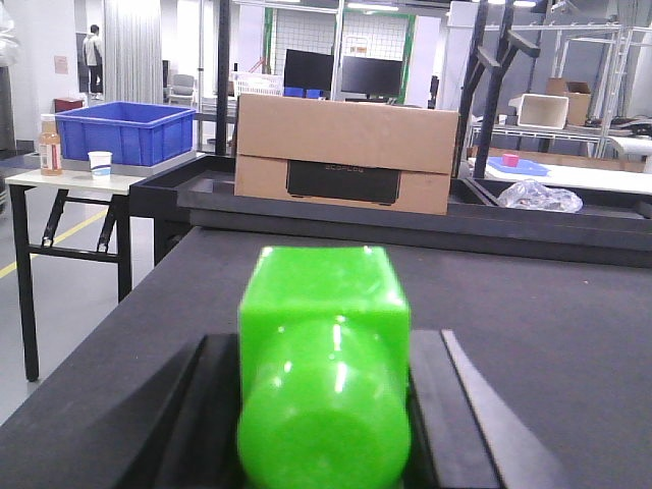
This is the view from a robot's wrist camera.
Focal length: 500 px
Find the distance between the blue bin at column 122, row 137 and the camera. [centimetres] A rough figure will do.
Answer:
154 cm
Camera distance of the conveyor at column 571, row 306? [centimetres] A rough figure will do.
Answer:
85 cm
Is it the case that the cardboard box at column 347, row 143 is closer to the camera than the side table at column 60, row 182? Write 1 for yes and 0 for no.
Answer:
1
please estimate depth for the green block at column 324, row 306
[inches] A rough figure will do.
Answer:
4 in
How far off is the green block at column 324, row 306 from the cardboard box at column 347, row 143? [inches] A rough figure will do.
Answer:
37 in
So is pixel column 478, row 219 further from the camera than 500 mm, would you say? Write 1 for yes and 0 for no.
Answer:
1
